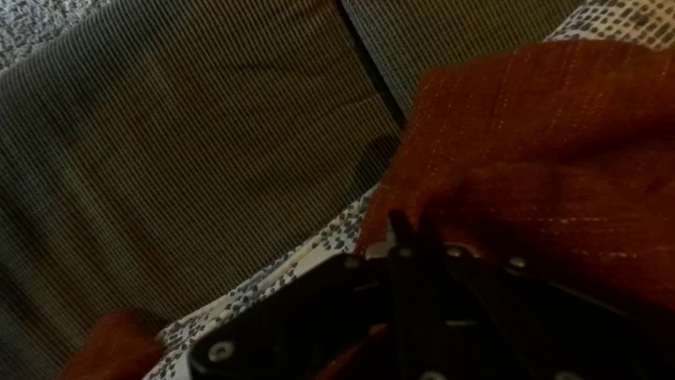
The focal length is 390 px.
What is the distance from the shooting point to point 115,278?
16.54 inches

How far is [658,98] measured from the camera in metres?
0.216

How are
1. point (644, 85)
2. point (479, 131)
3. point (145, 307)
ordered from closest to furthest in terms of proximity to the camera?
1. point (644, 85)
2. point (479, 131)
3. point (145, 307)

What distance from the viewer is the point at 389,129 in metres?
0.431

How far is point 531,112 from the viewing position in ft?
0.811

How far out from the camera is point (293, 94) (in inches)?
16.25

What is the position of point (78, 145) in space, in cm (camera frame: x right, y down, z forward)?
(-26.9, -4.9, 39.9)

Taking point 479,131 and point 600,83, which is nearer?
point 600,83

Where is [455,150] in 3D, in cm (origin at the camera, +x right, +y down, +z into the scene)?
(8.0, -3.0, 26.7)

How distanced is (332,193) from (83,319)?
30.1 centimetres

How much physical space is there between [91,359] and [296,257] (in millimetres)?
255

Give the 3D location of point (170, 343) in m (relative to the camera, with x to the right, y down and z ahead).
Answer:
(-0.165, 0.146, 0.375)

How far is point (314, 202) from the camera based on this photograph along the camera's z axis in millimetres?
433

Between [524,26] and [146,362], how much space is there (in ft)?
1.564

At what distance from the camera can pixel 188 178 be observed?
41.3cm

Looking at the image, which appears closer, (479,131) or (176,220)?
(479,131)

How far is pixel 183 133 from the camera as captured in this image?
0.406 meters

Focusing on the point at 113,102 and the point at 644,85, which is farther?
the point at 113,102

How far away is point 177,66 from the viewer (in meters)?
0.396

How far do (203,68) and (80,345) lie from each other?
1.076ft

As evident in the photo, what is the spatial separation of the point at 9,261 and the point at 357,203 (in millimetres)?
383

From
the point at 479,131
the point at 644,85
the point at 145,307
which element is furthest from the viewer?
the point at 145,307

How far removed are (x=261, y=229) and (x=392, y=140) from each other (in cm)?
17.5
